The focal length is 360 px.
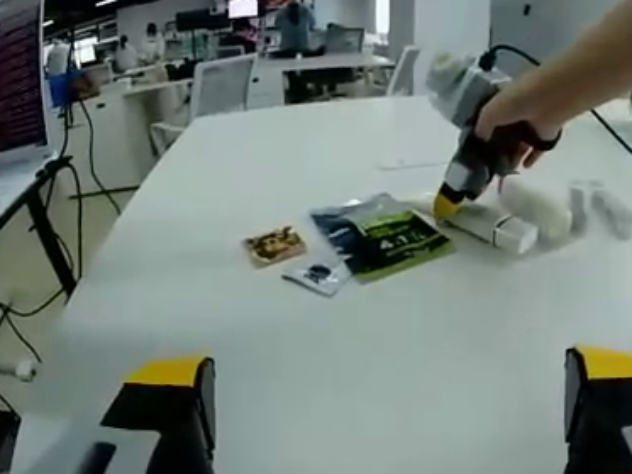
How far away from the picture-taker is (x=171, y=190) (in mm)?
593

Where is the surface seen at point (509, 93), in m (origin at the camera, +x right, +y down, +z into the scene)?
(0.175, -0.131, 0.275)

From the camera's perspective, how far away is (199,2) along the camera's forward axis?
5.155 m

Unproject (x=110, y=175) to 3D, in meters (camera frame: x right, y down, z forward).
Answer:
(-1.625, -0.409, 2.439)

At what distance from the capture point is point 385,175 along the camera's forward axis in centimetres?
56.3

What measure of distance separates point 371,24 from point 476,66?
5980 mm

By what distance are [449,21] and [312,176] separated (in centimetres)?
274.5

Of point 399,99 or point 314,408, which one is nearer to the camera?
point 314,408

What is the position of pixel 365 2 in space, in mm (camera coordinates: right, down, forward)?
(673, -3955, 5104)

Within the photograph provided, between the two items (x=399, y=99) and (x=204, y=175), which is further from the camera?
(x=399, y=99)

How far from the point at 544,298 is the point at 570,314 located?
31 mm

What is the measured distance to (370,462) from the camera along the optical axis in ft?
0.643

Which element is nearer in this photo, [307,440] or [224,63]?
[307,440]

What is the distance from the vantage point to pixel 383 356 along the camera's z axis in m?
0.270

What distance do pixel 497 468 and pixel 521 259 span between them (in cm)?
23.9

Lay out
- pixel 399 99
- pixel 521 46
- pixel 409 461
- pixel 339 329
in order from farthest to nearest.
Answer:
pixel 521 46
pixel 399 99
pixel 339 329
pixel 409 461

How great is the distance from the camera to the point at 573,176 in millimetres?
496

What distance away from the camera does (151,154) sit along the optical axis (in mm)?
2541

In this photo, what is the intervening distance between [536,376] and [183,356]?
0.941 feet

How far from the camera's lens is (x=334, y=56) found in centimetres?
286.7

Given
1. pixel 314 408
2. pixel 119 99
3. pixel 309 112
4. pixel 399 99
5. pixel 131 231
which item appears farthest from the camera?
pixel 119 99

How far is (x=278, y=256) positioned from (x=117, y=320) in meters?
0.197

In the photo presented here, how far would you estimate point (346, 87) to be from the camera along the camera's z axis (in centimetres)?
350.5
